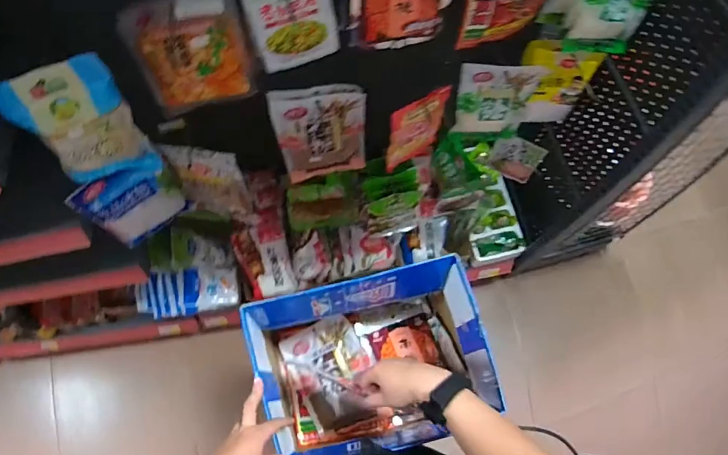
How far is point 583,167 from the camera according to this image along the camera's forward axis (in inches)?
36.90

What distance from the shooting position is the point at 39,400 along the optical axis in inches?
44.57

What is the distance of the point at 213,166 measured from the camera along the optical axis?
0.62m

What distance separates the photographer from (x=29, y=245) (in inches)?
22.68

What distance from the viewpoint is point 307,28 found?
51.6cm

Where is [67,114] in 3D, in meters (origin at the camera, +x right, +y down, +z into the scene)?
(-0.328, -0.132, 0.422)

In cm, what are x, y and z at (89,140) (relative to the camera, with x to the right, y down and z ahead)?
(-31.8, -10.7, 45.7)

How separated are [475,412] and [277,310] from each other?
1.072ft

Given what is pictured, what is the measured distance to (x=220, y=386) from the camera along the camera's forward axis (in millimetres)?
1143

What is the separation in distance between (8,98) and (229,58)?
0.27 meters

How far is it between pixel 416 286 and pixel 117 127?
46.2cm

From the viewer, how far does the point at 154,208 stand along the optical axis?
745 mm

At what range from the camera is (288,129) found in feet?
2.23

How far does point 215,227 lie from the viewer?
1139 mm

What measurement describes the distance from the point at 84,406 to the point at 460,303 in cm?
117.8

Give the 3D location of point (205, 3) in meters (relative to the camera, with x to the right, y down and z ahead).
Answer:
(-0.164, -0.248, 0.434)
